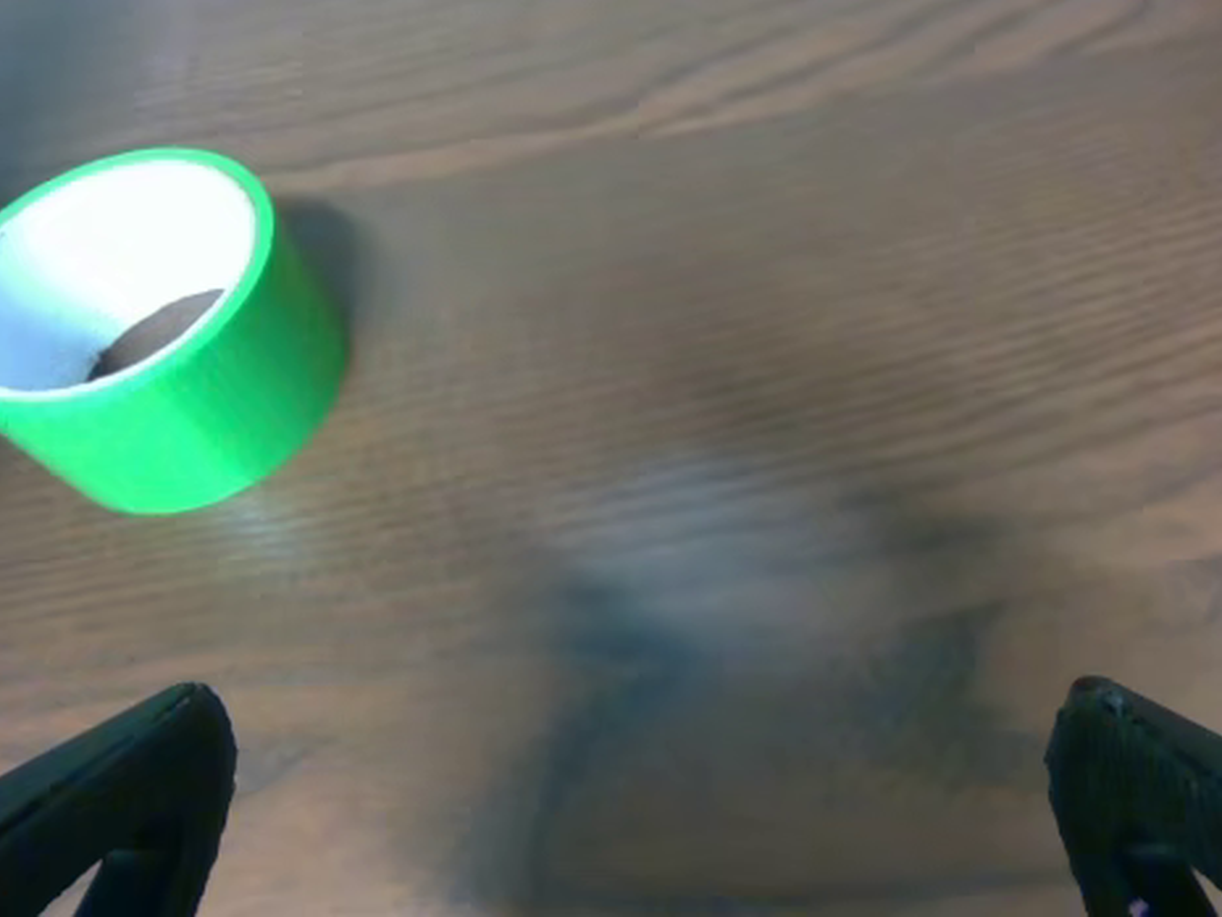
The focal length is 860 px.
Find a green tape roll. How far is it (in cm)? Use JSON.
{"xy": [145, 232], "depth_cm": 25.0}
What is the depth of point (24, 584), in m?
0.222
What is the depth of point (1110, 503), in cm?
20.3
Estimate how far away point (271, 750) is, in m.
0.193
